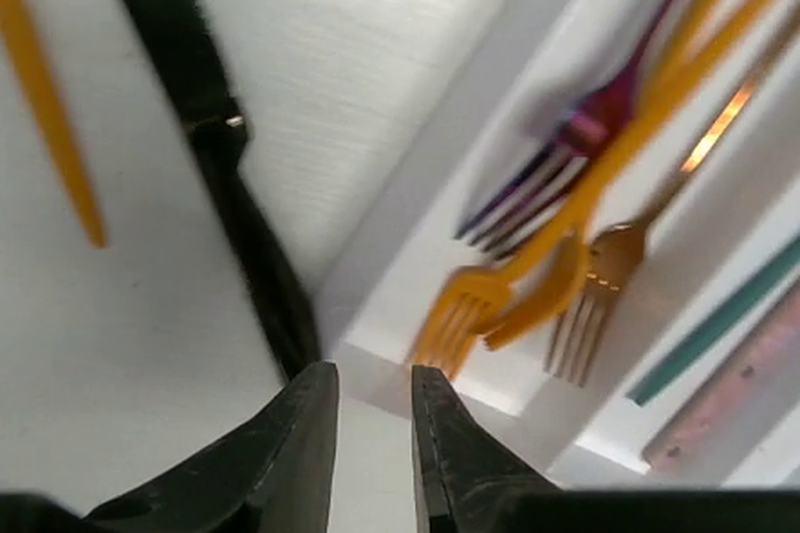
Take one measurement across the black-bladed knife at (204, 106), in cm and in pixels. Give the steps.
Physical size ≈ 1.6 cm
Edge pixels: (179, 118), (232, 95)
Apparent size = √((232 - 179)² + (118 - 95)²) = 58 px
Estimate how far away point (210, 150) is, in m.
0.204
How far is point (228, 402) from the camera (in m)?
0.252
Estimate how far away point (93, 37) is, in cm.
18.5
